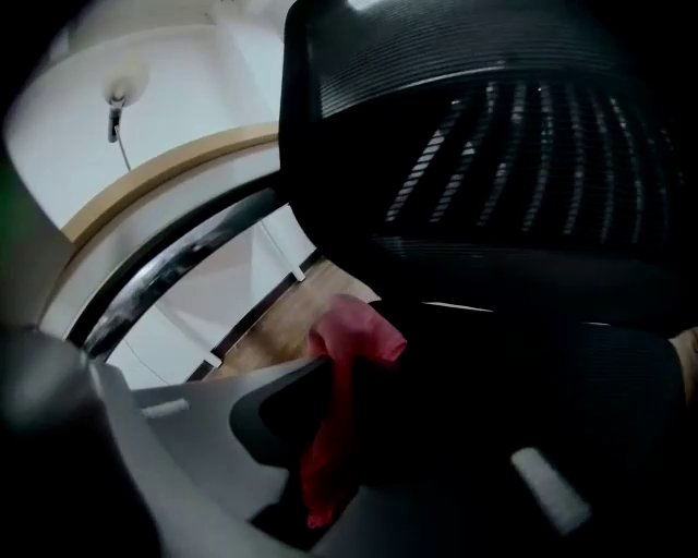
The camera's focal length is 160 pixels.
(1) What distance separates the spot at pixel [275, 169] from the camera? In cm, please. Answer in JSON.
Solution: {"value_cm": 13.3}
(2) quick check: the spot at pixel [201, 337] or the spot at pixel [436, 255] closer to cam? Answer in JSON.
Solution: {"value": "spot at pixel [436, 255]"}
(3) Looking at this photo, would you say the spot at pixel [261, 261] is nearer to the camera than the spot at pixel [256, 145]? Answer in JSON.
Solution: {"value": false}
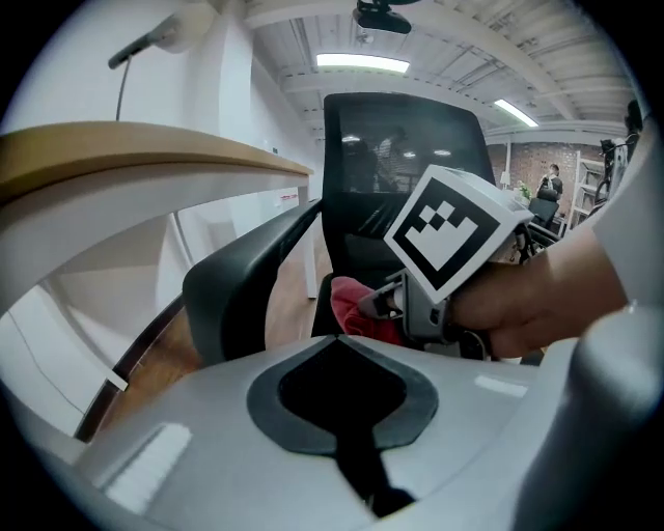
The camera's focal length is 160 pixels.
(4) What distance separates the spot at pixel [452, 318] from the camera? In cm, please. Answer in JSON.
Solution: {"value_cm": 8.5}
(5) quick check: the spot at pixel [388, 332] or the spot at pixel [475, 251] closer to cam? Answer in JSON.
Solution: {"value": "spot at pixel [475, 251]"}
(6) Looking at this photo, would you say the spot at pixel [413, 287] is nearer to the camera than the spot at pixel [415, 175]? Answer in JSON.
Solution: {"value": true}
